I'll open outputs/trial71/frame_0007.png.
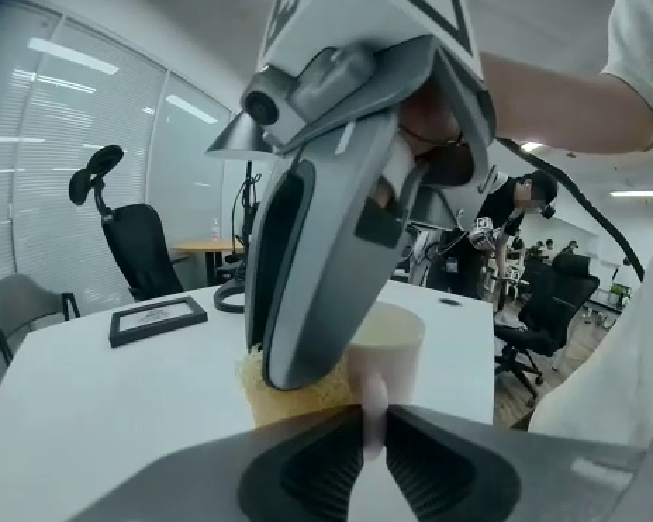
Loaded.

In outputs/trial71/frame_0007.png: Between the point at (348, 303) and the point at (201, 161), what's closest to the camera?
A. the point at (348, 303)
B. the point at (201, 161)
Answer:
A
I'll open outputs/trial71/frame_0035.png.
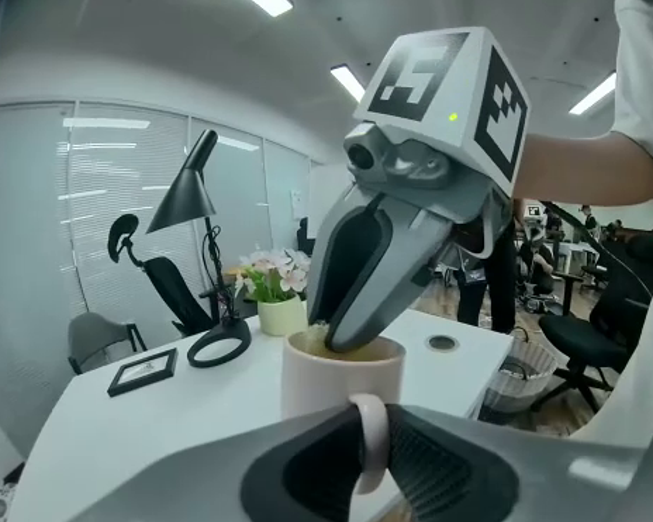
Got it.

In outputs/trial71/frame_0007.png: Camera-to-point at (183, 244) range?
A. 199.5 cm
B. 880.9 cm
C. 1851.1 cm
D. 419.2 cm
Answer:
A
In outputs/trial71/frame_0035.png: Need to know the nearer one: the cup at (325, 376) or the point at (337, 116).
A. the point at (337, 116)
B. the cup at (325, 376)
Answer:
B
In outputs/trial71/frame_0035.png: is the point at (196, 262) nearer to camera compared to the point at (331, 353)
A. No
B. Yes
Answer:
A
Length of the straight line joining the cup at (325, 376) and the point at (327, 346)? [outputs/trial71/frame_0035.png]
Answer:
2.1 cm
